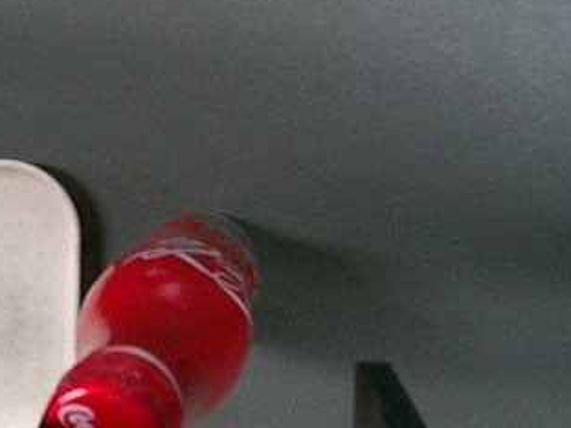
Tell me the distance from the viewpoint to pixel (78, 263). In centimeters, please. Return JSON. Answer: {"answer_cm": 31.6}
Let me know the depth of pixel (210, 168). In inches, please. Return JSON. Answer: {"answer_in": 12.5}
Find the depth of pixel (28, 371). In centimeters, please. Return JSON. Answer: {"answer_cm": 32.3}
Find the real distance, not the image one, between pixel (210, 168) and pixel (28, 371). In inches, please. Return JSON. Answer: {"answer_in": 5.0}
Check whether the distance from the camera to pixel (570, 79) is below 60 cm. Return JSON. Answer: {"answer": true}
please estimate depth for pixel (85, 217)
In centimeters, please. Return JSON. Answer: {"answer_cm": 31.7}
